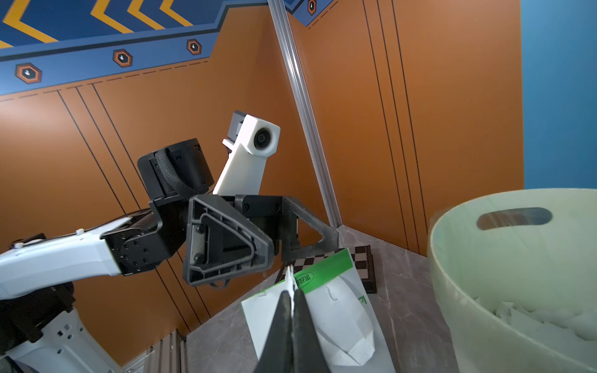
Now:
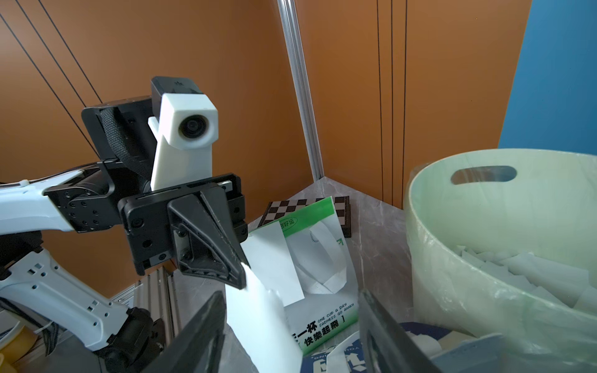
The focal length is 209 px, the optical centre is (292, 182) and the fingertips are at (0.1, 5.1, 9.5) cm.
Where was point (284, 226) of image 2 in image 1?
[300, 283]
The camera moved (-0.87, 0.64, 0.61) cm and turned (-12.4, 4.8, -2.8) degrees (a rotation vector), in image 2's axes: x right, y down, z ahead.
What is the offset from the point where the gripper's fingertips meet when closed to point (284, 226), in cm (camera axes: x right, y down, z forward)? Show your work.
In image 1: (300, 283)
Lens distortion: small
Corrected for the turn = (300, 283) rotated by (12.4, -4.8, 2.8) degrees = (279, 232)
Shift in y = 232 - 226 = 6 px, too small to triangulate
Depth by eye ≈ 36.1 cm
Right of the camera ≈ -1.3 cm
Down from the camera ≈ 7.2 cm
From the fingertips = (right, down, depth) - fingertips = (-1.3, 7.2, 36.1) - (0.1, 5.1, 9.5) = (-1.4, 2.1, 26.6) cm
Would the fingertips close on that exact spot? no
